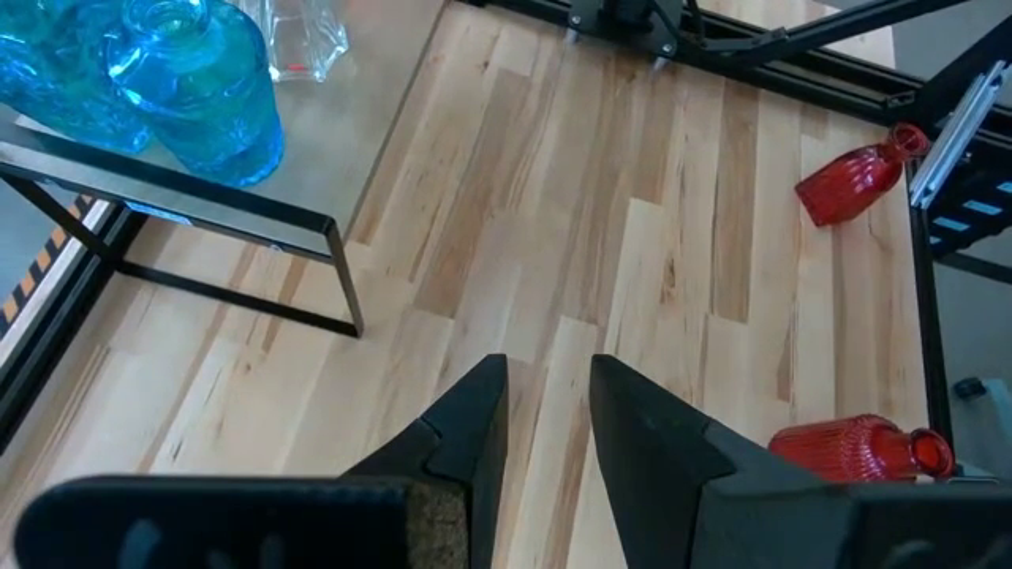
To put the red vase at pixel (838,192) at the blue vase at pixel (184,49), which way in the frame must it move? Answer with up or down.
up
Which side of the image would the blue vase at pixel (184,49) move toward on its way to the red vase at pixel (838,192), the left or the right?
right
Compared with 34 millimetres, is the red vase at pixel (838,192) narrower? Reply YES or NO.
NO
From where the camera sits, is the red vase at pixel (838,192) farther or closer than the blue vase at pixel (184,49)?
farther
